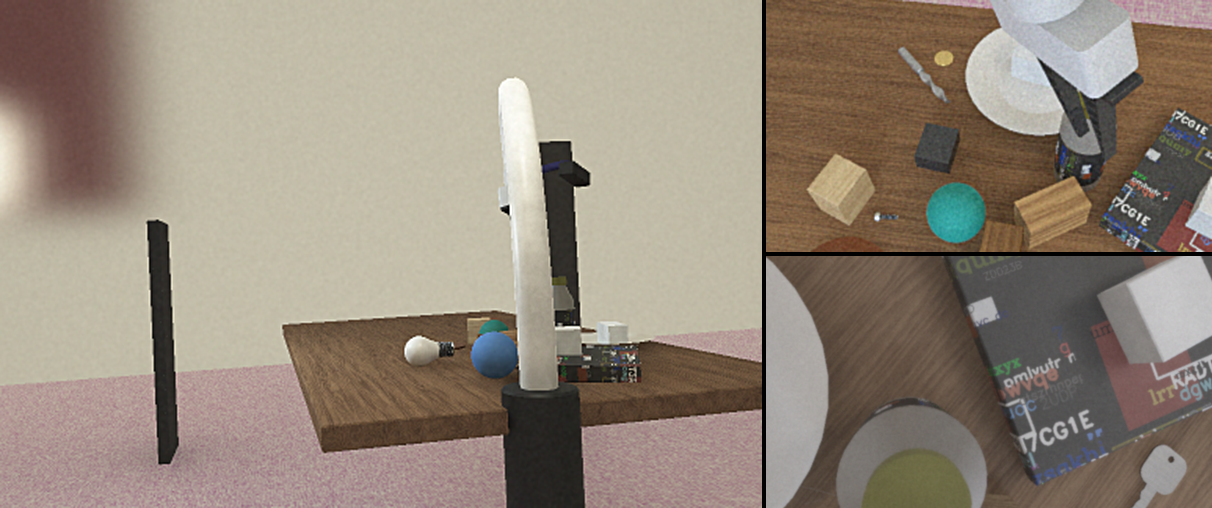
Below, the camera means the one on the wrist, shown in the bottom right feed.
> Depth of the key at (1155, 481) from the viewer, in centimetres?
Depth: 30.6 cm.
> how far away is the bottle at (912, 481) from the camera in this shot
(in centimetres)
I'd say 15.6 cm.
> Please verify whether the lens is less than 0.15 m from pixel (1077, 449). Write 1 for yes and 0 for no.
0
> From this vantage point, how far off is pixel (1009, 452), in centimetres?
About 29.6 cm.
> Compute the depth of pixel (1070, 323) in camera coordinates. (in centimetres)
It's about 27.6 cm away.
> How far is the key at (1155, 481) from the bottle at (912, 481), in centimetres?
approx 19.0 cm
